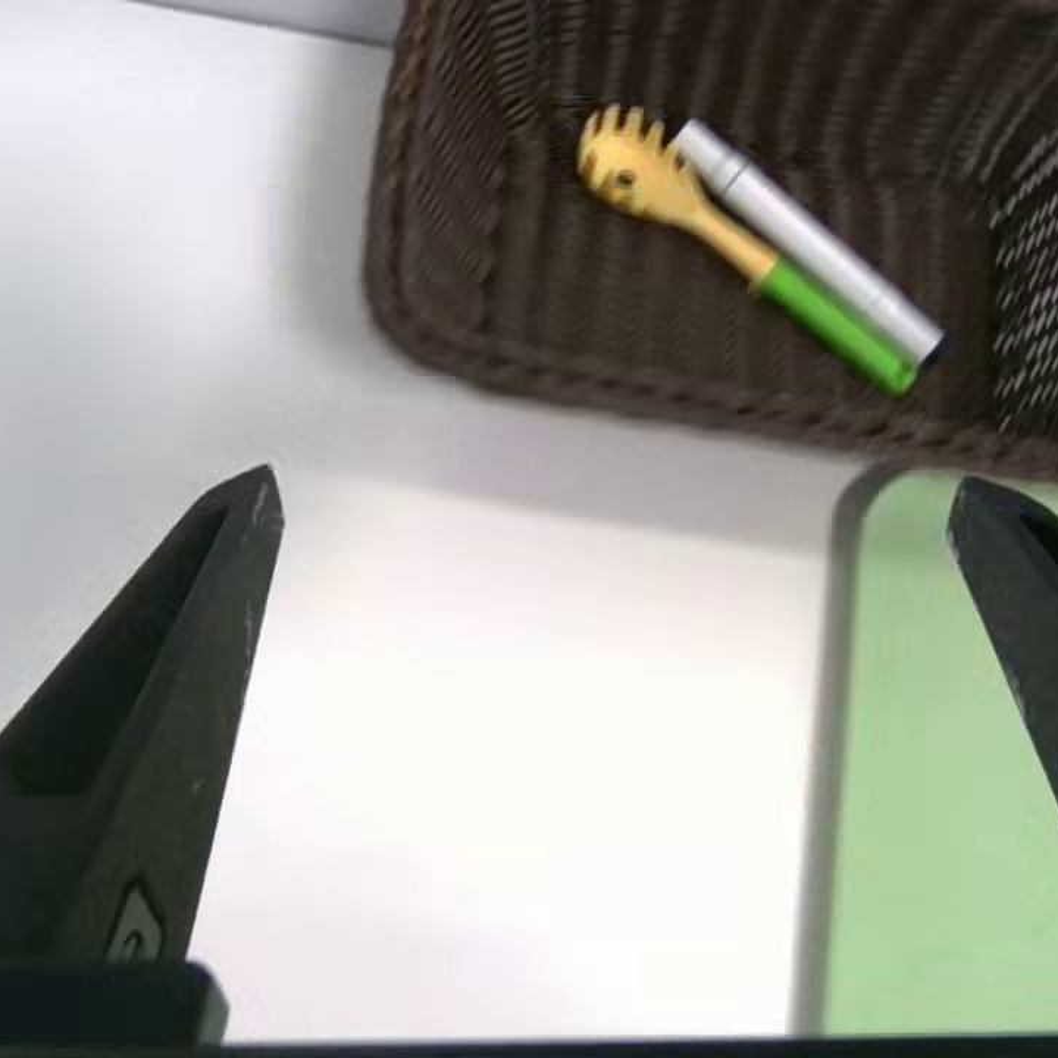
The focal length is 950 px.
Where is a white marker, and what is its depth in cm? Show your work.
Location: (735, 181)
Endpoints: (679, 132), (932, 351)
Apparent size = √((932 − 679)² + (351 − 132)²) = 335 px
Physical size ≈ 14.6 cm
Distance = focal length × physical size / apparent size = 950 × 14.6 / 335 = 41.4 cm
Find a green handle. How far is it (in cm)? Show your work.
Location: (788, 284)
Endpoints: (770, 271), (908, 387)
Apparent size = √((908 − 770)² + (387 − 271)²) = 180 px
Physical size ≈ 7.9 cm
Distance = focal length × physical size / apparent size = 950 × 7.9 / 180 = 41.7 cm
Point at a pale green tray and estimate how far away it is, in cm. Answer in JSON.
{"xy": [970, 942], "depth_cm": 36.6}
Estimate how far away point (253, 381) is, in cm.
40.6
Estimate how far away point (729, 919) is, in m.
0.365
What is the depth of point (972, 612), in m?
0.401
